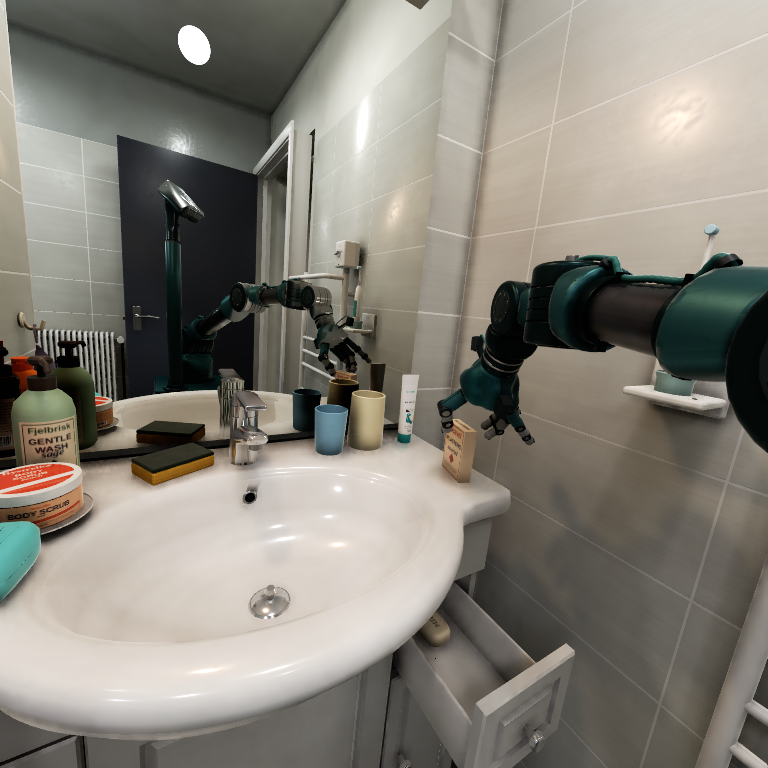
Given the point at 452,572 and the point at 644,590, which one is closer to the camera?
the point at 452,572

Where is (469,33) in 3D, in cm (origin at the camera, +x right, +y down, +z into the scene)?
(19.2, -78.8, 81.9)

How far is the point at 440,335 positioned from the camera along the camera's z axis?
96.5cm

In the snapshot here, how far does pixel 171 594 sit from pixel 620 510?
738 mm

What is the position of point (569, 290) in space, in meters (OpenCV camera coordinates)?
(0.178, -0.090, 0.349)

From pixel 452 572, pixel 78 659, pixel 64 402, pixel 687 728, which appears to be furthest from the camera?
pixel 687 728

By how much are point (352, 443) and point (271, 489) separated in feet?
0.644

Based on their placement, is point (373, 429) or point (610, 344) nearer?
point (610, 344)

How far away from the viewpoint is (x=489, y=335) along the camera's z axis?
0.517 m

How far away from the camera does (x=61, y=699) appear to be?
0.270 metres

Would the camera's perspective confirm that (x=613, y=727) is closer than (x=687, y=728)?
No

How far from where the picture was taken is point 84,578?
44.1 cm

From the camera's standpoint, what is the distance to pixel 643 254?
2.005ft

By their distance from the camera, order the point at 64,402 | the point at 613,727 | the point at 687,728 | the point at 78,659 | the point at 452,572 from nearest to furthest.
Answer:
the point at 78,659, the point at 452,572, the point at 64,402, the point at 687,728, the point at 613,727

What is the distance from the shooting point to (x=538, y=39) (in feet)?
2.524

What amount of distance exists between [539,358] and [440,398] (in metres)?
0.305

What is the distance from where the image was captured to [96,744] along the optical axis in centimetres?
41.2

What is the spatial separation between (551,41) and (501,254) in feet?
1.363

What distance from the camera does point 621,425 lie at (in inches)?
25.45

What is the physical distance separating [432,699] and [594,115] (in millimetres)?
1047

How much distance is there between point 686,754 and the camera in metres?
0.575

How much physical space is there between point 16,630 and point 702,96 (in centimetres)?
103.9

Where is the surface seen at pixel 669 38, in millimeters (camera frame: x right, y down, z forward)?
(450, -544, 574)
